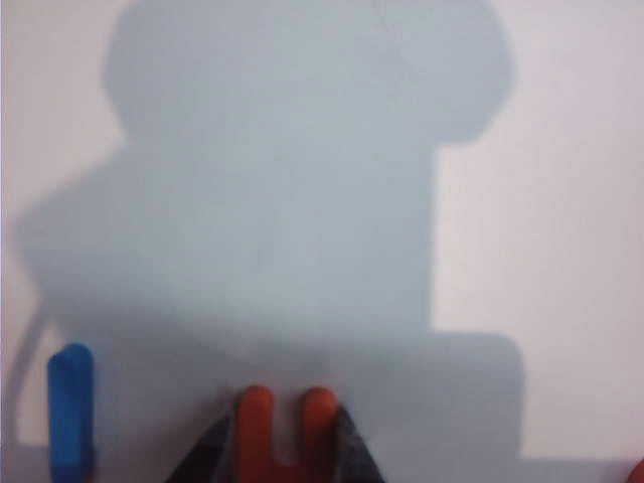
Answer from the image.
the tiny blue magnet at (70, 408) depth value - 9 cm
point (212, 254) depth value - 9 cm
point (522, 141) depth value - 9 cm
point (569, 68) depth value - 8 cm
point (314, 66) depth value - 9 cm
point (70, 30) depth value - 9 cm
